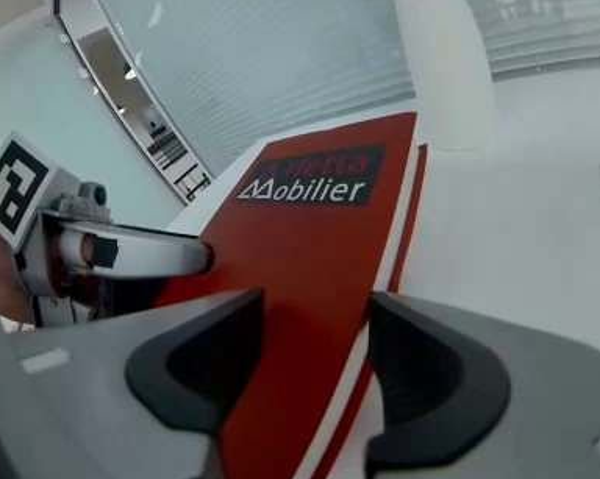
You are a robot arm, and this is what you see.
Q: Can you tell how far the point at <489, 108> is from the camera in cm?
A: 18.2 cm.
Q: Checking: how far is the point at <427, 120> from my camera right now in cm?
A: 23.1 cm.
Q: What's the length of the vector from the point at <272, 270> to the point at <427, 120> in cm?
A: 24.6 cm.
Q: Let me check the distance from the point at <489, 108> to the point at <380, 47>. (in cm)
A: 27.4 cm.
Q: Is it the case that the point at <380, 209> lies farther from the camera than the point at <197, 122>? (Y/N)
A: N.
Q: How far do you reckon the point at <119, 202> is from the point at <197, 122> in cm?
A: 130.3 cm.
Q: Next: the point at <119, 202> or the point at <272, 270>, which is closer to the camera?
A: The point at <272, 270>.
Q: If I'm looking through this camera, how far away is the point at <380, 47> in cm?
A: 33.0 cm.
